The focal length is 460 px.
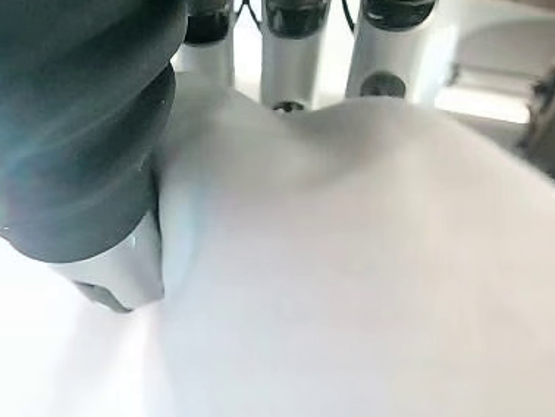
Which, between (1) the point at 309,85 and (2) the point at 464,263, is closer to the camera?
(2) the point at 464,263

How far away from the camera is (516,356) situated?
0.233 ft

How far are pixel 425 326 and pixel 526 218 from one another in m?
0.027

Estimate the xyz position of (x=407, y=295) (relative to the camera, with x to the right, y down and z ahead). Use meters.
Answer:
(0.020, 0.013, 0.073)

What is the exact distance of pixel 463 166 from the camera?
0.281 feet

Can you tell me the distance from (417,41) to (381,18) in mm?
31

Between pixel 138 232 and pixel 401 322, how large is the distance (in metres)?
0.042

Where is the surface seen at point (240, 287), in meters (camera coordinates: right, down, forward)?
(-0.006, 0.013, 0.073)

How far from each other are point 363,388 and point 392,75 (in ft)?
0.286

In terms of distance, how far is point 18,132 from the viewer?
0.040 meters

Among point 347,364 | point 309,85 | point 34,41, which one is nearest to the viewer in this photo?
point 34,41

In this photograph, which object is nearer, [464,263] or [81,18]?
[81,18]

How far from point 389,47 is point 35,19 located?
9.9 centimetres

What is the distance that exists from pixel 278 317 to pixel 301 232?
14 mm

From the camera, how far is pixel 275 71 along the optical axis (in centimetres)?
12.7

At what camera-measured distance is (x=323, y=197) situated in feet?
0.258

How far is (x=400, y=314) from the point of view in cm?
7.1

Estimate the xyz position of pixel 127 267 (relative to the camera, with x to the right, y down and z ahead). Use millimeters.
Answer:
(-24, 9, 71)

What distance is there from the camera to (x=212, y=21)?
10.6cm

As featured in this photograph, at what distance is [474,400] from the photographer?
0.067m

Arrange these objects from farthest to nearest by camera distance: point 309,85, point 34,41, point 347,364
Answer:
point 309,85 → point 347,364 → point 34,41

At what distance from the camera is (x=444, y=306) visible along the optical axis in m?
0.073

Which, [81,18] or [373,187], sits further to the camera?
[373,187]
